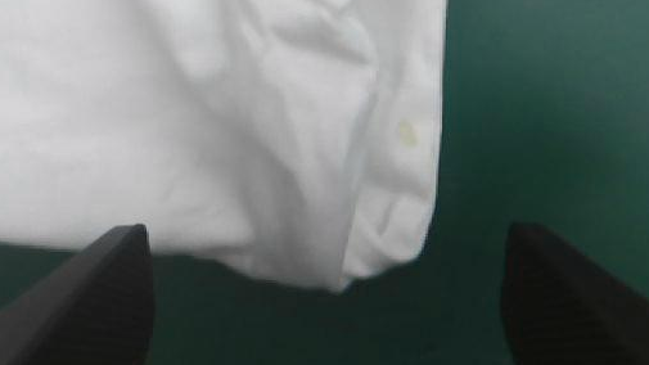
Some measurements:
what's the in-plane offset to the cloth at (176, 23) from the tool tip's line
I need it in cm. Count right and down as positive. -> [-2.8, -4.5]
Give the along-axis distance from the fingertip plane to the cloth. I need it in cm. -> 1.6
